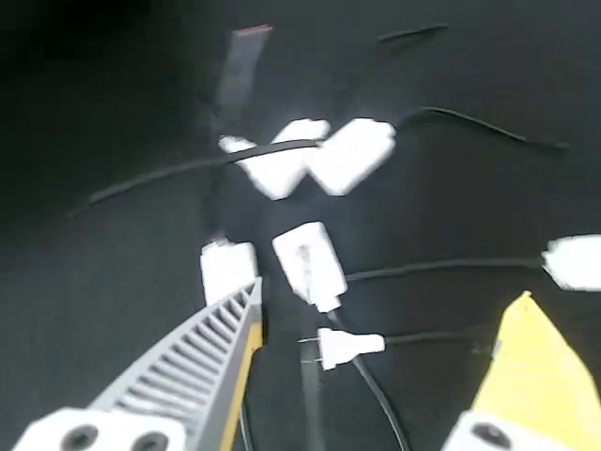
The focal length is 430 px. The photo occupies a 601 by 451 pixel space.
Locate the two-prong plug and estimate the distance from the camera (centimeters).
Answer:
[343, 347], 26.8 centimeters

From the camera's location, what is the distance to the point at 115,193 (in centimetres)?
29.6

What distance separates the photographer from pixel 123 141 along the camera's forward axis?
0.301m

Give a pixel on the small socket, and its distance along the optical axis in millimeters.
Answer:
(309, 264), 280 millimeters

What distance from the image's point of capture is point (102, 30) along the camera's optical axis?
0.315 m

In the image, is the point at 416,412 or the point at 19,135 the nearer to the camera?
the point at 416,412

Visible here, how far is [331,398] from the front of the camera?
26.8cm

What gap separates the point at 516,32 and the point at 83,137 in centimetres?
31.2

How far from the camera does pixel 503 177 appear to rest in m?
0.284

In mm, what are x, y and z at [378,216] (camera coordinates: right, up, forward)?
(59, 2, 285)

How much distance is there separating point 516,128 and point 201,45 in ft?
0.742

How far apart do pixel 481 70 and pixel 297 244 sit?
17.4cm

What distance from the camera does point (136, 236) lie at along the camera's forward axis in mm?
291

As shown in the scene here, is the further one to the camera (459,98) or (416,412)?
(459,98)

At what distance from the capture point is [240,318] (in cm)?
11.0

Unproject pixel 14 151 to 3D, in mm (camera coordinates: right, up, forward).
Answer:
(-196, 48, 305)

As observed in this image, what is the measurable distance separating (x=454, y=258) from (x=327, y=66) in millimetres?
157

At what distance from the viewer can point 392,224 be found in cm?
28.3

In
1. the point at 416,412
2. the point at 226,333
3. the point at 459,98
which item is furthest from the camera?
the point at 459,98
